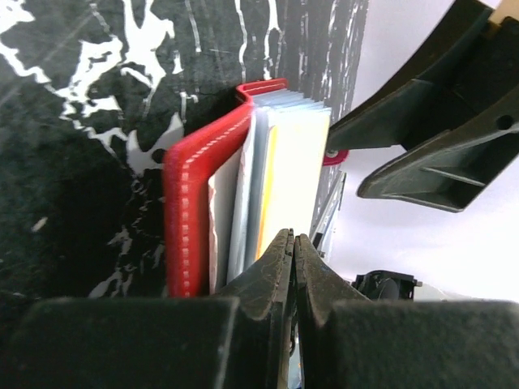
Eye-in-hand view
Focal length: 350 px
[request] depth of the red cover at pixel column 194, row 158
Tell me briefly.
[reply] Somewhere near 10 cm.
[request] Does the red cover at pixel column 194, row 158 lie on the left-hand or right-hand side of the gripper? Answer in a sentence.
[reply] The answer is left.
